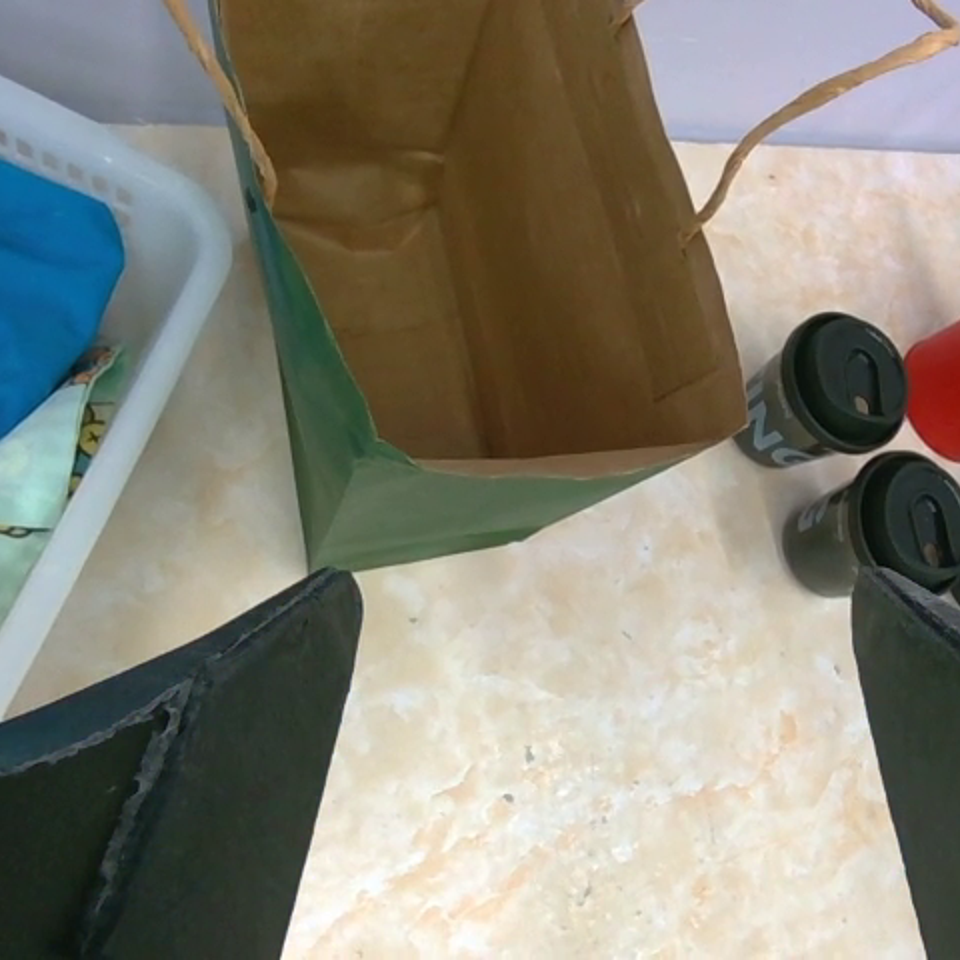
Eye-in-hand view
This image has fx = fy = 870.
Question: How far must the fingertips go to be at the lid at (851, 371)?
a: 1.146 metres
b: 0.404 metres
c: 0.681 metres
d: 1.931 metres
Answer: b

